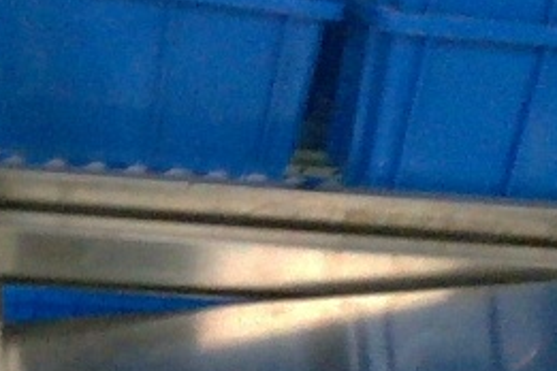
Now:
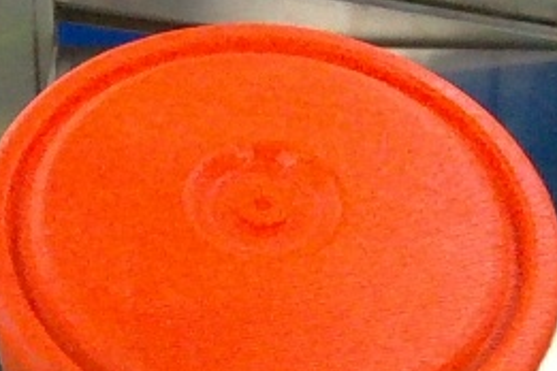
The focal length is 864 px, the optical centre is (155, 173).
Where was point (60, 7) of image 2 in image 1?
[2, 278]
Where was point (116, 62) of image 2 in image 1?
moved
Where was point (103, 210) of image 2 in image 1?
moved
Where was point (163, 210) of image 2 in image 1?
moved
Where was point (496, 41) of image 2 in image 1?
[486, 271]
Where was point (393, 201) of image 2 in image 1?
moved
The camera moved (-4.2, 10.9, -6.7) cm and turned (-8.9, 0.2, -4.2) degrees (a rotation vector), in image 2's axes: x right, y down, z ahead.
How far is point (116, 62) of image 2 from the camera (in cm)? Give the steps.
In image 1: it moved, so can't triangulate
Estimated depth: about 8.0 cm
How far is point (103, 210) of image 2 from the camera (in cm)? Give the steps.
In image 1: it moved, so can't triangulate
Estimated depth: about 7.0 cm
